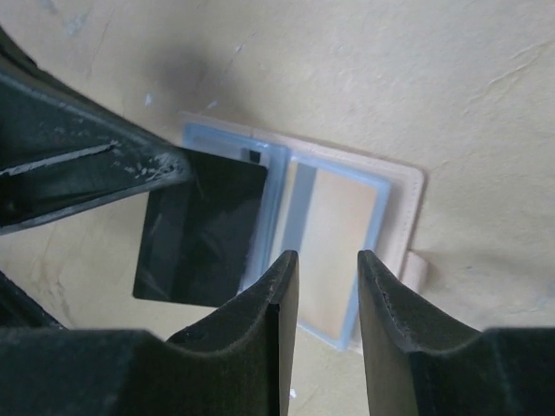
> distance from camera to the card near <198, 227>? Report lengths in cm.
21.1 centimetres
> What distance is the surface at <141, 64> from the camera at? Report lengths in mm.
277 millimetres
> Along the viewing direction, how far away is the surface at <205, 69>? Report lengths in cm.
24.9 centimetres
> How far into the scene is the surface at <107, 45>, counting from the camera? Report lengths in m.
0.293 metres
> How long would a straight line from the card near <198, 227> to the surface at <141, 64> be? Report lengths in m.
0.131 metres
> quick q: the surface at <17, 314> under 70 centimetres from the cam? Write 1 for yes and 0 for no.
1
